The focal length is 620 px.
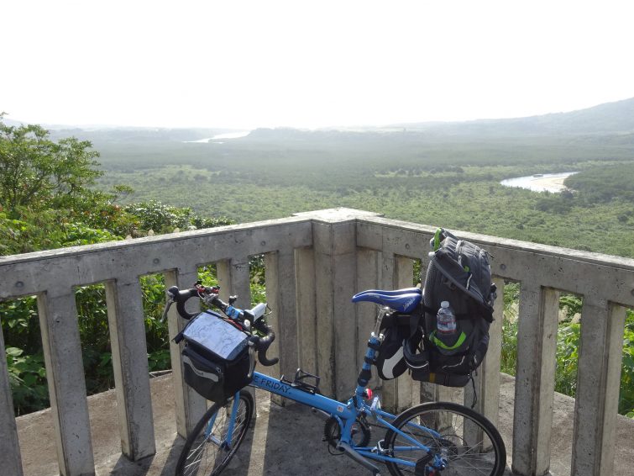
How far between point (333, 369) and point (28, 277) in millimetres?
2333

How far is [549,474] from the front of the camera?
12.5ft

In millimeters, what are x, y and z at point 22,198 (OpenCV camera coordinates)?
(-7209, -965, 15580)

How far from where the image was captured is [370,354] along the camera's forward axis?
3515 mm

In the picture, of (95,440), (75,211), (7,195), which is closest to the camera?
(95,440)

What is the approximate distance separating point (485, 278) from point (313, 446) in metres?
1.93

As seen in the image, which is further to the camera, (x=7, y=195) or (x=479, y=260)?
(x=7, y=195)

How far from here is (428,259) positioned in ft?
13.3

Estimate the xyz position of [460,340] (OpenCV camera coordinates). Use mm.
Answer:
(734, 522, 3094)

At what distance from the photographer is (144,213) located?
16380 millimetres

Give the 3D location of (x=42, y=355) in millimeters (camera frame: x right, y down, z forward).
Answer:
(-2695, 1157, 6189)

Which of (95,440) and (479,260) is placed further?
(95,440)

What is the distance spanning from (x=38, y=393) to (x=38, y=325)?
114 cm

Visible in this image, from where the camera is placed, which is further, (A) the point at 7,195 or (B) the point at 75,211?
(A) the point at 7,195

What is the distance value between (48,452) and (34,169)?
15.3 metres

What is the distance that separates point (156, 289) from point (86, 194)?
459 inches

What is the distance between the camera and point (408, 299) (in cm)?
342

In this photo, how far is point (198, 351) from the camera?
339 centimetres

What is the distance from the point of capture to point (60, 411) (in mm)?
3772

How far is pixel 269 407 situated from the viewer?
193 inches

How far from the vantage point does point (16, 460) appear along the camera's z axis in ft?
11.9

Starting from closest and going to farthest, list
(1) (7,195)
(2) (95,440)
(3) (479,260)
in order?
1. (3) (479,260)
2. (2) (95,440)
3. (1) (7,195)

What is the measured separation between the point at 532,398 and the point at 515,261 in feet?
2.78
